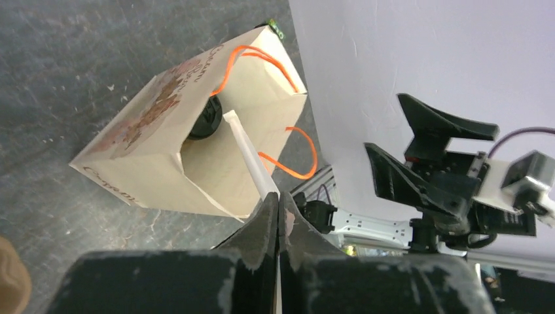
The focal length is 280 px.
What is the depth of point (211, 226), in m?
0.598
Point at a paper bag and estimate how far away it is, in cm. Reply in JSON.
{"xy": [166, 173], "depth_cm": 28.1}
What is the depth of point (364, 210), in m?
1.001
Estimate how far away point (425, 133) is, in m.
0.390
